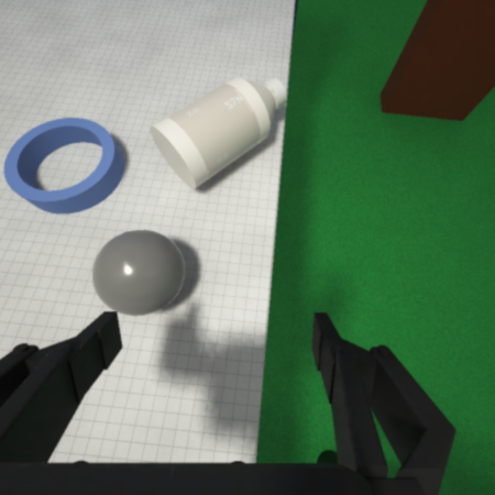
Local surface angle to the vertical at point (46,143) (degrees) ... 0
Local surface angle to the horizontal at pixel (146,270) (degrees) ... 30
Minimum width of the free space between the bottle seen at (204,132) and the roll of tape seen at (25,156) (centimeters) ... 4.0
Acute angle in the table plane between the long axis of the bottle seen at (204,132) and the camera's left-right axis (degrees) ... 42
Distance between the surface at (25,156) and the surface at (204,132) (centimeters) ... 18.4
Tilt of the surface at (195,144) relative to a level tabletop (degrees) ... 38
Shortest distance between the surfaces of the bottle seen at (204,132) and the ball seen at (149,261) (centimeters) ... 5.8
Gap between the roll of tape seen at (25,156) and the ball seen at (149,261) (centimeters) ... 6.9
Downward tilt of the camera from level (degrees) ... 70
